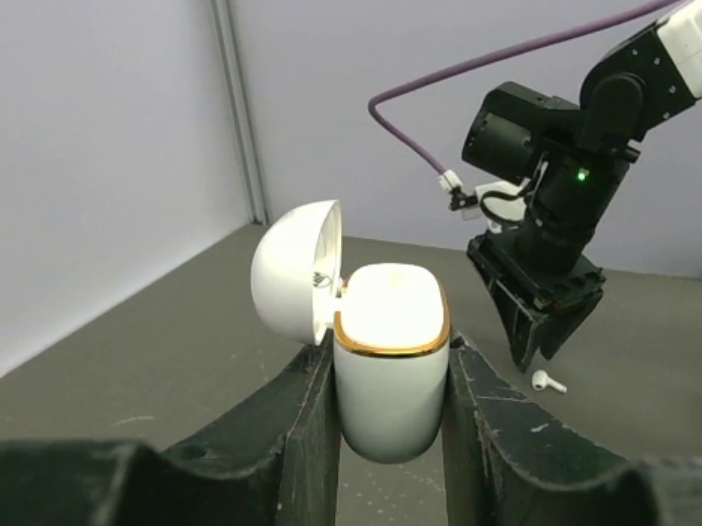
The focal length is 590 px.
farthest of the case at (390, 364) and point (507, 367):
point (507, 367)
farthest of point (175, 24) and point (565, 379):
point (175, 24)
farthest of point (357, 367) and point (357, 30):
point (357, 30)
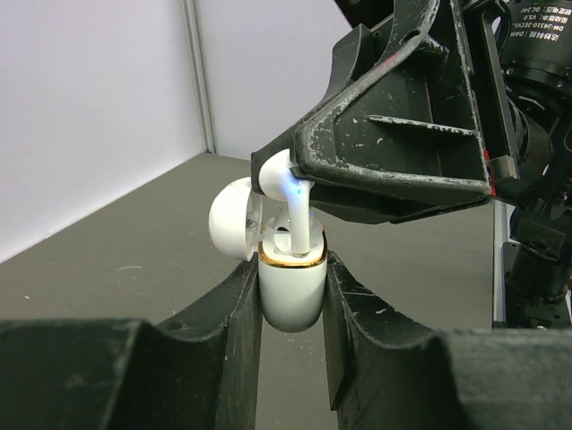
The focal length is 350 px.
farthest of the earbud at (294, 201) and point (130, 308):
point (130, 308)
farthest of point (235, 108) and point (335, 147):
point (235, 108)
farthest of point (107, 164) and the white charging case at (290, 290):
point (107, 164)
